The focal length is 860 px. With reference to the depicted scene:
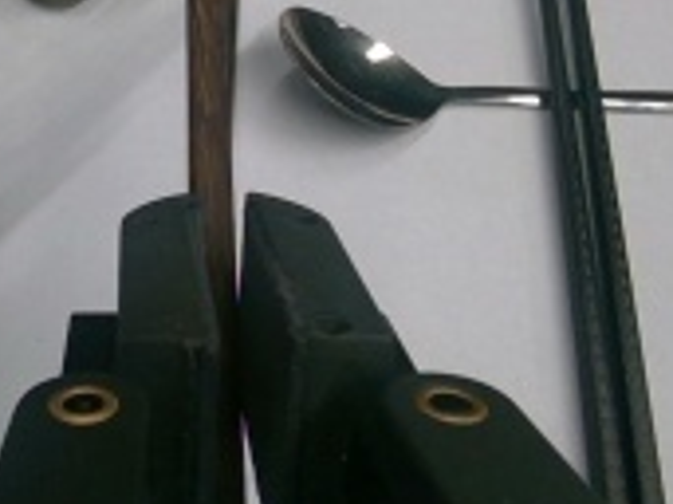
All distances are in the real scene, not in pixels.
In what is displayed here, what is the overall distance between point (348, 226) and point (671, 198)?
0.296 feet

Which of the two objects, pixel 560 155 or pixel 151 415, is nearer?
pixel 151 415

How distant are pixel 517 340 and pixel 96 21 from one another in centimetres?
13.4

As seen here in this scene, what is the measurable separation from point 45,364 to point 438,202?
107 millimetres

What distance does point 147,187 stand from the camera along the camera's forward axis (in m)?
0.204

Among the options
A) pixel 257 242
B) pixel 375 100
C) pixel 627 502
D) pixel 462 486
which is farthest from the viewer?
pixel 375 100

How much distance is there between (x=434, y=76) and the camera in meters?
0.247

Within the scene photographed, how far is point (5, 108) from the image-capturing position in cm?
20.2

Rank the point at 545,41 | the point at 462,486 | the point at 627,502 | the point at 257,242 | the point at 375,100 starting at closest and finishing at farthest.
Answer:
the point at 462,486, the point at 257,242, the point at 627,502, the point at 375,100, the point at 545,41

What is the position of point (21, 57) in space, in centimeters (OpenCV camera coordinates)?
(-8.2, -5.1, 21.1)

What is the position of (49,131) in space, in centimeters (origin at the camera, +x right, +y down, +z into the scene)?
(-7.1, -3.0, 20.3)

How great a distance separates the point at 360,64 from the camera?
225 mm

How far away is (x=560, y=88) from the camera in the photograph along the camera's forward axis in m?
0.252

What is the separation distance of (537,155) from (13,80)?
140 mm

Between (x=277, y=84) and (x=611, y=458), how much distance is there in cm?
11.8

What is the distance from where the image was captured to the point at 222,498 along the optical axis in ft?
0.286

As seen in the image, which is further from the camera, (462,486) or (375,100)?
(375,100)

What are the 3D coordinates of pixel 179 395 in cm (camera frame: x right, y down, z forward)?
(-1.4, 1.3, 7.6)

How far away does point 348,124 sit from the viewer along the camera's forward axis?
0.230m

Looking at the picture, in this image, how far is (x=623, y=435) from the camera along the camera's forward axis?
206 millimetres

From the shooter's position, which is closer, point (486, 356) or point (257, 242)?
point (257, 242)

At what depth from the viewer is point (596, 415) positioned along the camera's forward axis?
20.6cm

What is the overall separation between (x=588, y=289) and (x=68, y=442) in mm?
177
